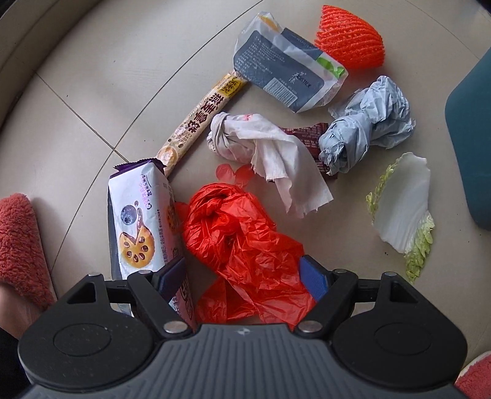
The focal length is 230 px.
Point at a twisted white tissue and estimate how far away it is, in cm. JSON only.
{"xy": [264, 150], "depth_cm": 16.3}
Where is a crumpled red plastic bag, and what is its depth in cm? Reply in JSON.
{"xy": [242, 242], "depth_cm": 16.7}
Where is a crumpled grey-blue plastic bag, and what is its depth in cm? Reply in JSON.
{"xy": [365, 122], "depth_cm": 17.2}
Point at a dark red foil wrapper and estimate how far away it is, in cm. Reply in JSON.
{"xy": [310, 132], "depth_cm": 19.7}
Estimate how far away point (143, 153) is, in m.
0.234
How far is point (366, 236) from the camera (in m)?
0.198
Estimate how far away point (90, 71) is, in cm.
26.7
